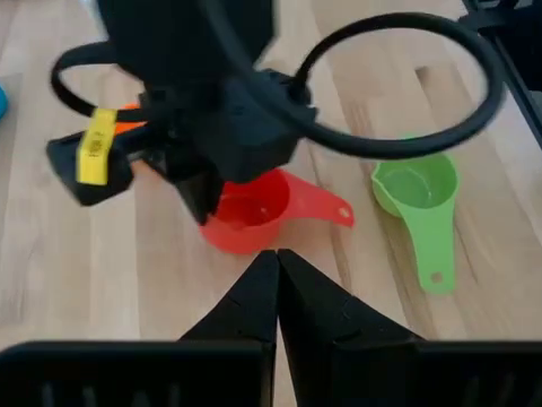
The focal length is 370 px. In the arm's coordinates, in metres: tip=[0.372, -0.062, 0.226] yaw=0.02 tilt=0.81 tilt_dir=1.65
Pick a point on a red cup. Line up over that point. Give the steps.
Red cup: pixel (279, 198)
Where the gripper would land: (275, 347)
Error right in the image ≈ 0.007 m
Error up in the image ≈ 0.117 m
Image right, in the arm's axes = (cos(yaw), sin(yaw)) = (cos(0.02), sin(0.02)) = (1.000, 0.020)
Image up, in the arm's axes = (-sin(yaw), cos(yaw)) = (-0.020, 1.000)
Move = error right * image right + error up * image up = 0.007 * (1.000, 0.020) + 0.117 * (-0.020, 1.000) = (0.005, 0.117) m
New position = tip + move = (0.372, -0.062) + (0.005, 0.117) = (0.377, 0.055) m
Distance to move = sqrt(0.005^2 + 0.117^2) = 0.117 m
Lined up before moving (within 0.02 m)? 0.117 >= 0.02, so no
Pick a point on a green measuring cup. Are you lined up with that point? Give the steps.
Green measuring cup: pixel (414, 182)
Where the gripper would land: (275, 347)
Error right in the image ≈ 0.142 m
Error up in the image ≈ 0.148 m
Image right, in the arm's axes = (cos(yaw), sin(yaw)) = (cos(0.02), sin(0.02)) = (1.000, 0.020)
Image up, in the arm's axes = (-sin(yaw), cos(yaw)) = (-0.020, 1.000)
Move = error right * image right + error up * image up = 0.142 * (1.000, 0.020) + 0.148 * (-0.020, 1.000) = (0.139, 0.151) m
New position = tip + move = (0.372, -0.062) + (0.139, 0.151) = (0.511, 0.089) m
Distance to move = sqrt(0.139^2 + 0.151^2) = 0.205 m
Lined up (within 0.02 m)? 0.205 >= 0.02, so no
